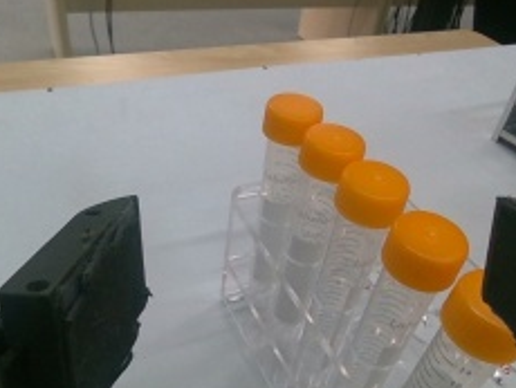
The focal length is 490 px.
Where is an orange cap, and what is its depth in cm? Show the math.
Position in the image: (425, 252)
Endpoints: (388, 233), (458, 268)
Size in the image = sqrt((458 - 388)^2 + (268 - 233)^2) = 78 px
Real size: about 1.9 cm
Depth = focal length * real size / size in the image = 490 * 1.9 / 78 = 11.9 cm
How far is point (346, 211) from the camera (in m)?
0.144
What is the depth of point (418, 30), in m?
1.546
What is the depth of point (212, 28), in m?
2.352
